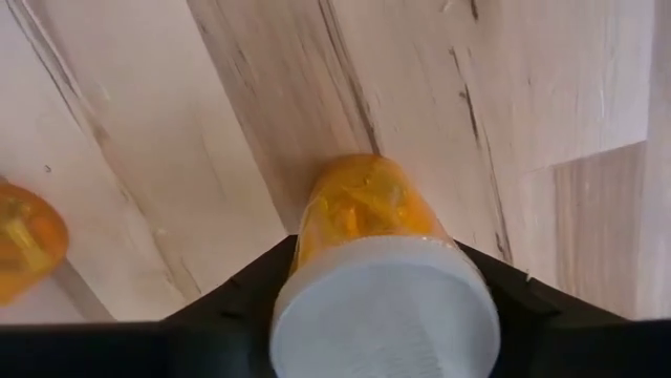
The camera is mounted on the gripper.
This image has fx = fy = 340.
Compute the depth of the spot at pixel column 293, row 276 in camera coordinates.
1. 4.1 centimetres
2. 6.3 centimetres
2

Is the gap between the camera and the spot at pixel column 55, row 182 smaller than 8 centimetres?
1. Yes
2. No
2

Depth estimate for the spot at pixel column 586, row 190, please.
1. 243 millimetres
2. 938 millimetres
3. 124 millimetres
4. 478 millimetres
3

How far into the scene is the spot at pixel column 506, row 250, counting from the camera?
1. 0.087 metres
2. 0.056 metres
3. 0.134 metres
3

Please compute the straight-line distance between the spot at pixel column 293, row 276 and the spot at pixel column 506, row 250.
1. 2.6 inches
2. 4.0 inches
2

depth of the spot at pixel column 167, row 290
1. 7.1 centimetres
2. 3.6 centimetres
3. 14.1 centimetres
3

